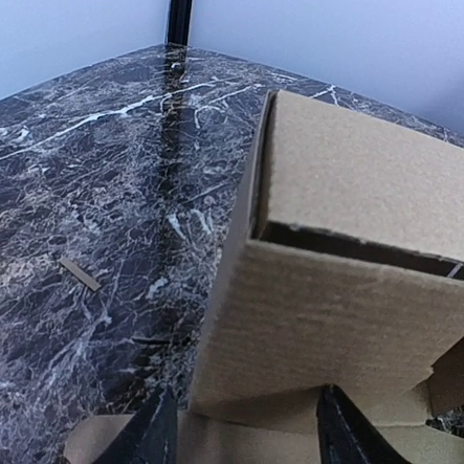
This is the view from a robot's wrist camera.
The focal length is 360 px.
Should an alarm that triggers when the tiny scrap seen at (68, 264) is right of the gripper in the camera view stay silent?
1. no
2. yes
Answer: 2. yes
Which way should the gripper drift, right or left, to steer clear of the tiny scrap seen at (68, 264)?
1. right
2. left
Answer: 1. right
